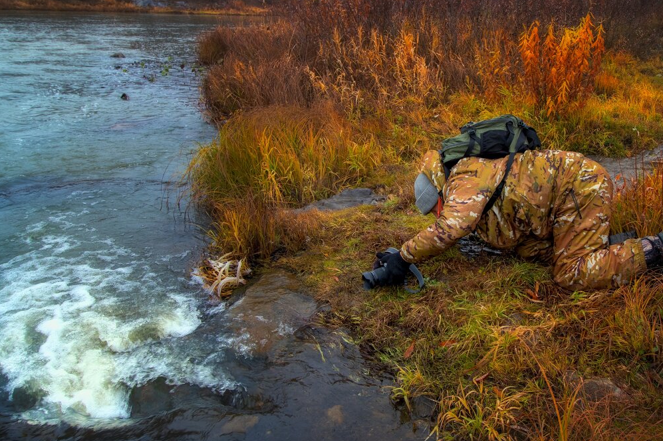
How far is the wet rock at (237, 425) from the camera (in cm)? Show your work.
Endpoints: (223, 425), (257, 422)
Real size ≈ 17.5 cm
Apparent size = √((257 - 223)² + (425 - 422)²) = 34 px
Focal length ≈ 540 px
Distance from the camera = focal length × real size / apparent size = 540 × 17.5 / 34 = 277.9 cm
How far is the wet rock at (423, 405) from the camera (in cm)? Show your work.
Endpoints: (411, 406), (436, 406)
Real size ≈ 13.0 cm
Apparent size = 436 - 411 = 25 px
Distance from the camera = focal length × real size / apparent size = 540 × 13.0 / 25 = 280.8 cm
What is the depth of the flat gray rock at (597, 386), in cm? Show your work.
Endpoints: (565, 380), (624, 394)
Real size ≈ 29.5 cm
Apparent size = √((624 - 565)² + (394 - 380)²) = 61 px
Distance from the camera = focal length × real size / apparent size = 540 × 29.5 / 61 = 261.1 cm
